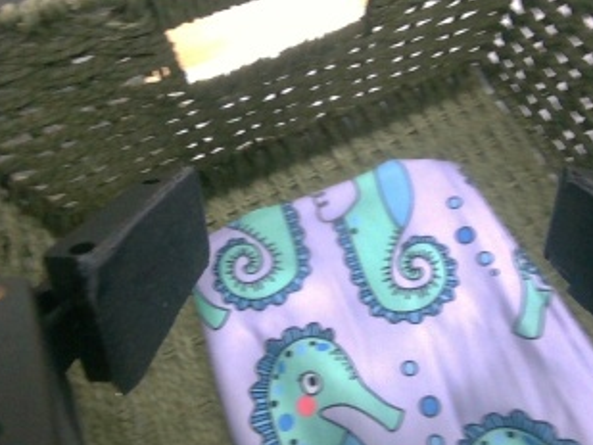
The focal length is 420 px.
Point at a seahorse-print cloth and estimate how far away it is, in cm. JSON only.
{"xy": [402, 348], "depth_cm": 17.8}
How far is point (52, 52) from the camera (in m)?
0.13
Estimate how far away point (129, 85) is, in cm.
15.3
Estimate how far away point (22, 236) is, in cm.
16.5
